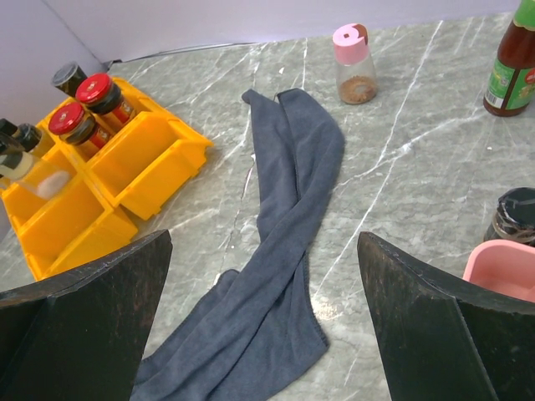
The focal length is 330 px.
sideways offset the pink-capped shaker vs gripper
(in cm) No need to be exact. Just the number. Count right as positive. 12
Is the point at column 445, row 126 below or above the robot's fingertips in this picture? above
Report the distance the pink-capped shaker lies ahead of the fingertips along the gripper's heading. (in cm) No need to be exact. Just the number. 37
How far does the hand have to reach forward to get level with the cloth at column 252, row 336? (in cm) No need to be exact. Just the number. 4
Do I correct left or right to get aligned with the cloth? left
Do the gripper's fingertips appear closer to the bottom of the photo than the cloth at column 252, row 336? no
